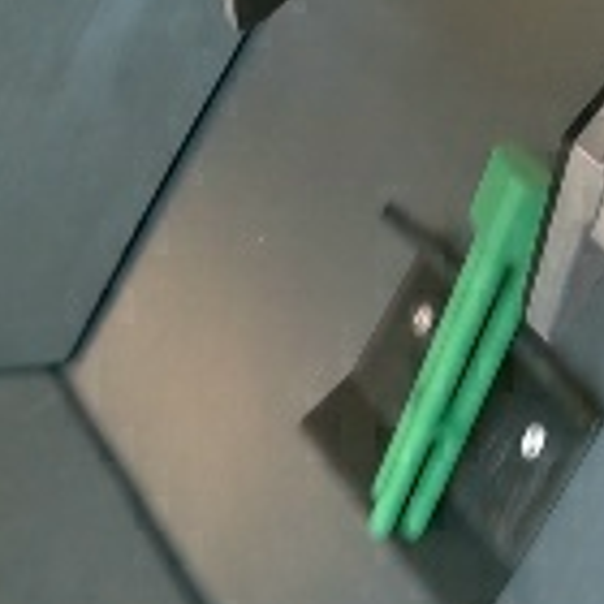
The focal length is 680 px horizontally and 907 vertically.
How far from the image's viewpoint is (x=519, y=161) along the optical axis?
0.271 meters

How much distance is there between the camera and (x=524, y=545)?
340 mm

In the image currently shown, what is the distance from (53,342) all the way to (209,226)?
0.429ft

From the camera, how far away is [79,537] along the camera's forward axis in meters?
0.443

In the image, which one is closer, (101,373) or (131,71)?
(131,71)

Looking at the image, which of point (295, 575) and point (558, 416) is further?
point (295, 575)

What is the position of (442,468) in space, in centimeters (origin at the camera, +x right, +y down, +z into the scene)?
(6.7, 5.9, 32.0)

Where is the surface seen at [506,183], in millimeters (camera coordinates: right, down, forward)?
(81, -35, 260)

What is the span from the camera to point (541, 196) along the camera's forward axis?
0.255m

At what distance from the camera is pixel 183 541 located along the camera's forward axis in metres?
0.444

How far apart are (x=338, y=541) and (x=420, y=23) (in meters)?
0.234

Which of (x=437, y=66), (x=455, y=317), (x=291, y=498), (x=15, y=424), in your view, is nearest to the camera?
(x=455, y=317)

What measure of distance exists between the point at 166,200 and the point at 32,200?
0.280ft

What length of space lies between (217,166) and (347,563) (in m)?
0.207

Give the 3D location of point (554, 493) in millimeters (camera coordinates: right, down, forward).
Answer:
(128, 73, 334)

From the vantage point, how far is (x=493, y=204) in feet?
0.873

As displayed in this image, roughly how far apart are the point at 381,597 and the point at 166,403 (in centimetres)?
17.2

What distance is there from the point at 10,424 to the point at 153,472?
0.338 ft

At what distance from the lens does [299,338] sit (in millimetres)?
415

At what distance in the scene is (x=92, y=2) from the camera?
42.8cm

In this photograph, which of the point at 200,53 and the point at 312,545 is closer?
the point at 312,545

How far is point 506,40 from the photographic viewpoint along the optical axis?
367mm

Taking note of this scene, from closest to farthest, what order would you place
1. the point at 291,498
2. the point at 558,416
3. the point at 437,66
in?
1. the point at 558,416
2. the point at 437,66
3. the point at 291,498
